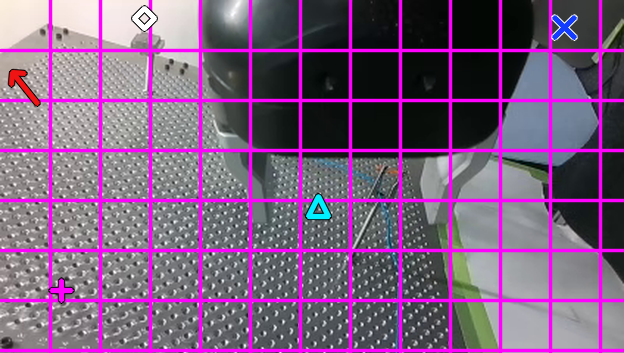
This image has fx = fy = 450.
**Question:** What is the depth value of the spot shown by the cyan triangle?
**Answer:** about 71.3 cm

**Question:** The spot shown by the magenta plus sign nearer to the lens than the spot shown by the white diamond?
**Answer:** yes

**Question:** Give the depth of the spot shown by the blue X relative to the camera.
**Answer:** about 132.4 cm

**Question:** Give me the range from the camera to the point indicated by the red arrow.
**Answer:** about 74.5 cm

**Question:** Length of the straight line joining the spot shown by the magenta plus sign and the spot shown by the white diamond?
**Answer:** about 101.0 cm

